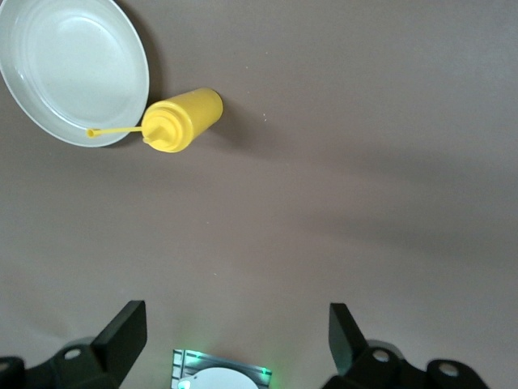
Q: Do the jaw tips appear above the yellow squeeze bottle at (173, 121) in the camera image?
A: No.
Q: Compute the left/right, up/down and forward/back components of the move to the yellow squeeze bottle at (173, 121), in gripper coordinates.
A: 0.064 m left, 0.111 m up and 0.124 m forward.
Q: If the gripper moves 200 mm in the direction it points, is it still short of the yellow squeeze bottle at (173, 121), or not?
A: No.
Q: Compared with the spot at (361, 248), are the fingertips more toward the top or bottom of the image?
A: Bottom.
